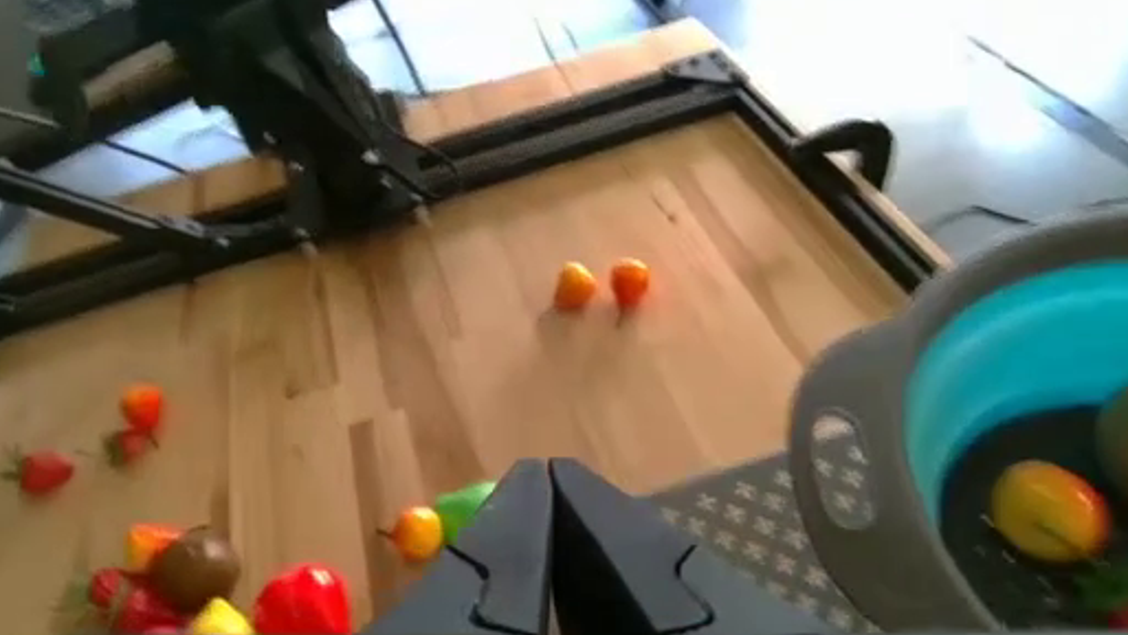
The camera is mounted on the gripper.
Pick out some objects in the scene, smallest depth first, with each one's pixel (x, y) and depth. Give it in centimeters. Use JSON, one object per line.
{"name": "gray patterned mat", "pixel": [748, 515], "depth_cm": 27.5}
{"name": "brown round fruit", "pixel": [198, 567], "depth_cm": 43.2}
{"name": "red strawberry", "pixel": [40, 473], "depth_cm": 51.3}
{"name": "red strawberry", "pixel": [122, 449], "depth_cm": 52.4}
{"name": "red strawberry", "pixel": [141, 405], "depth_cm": 53.1}

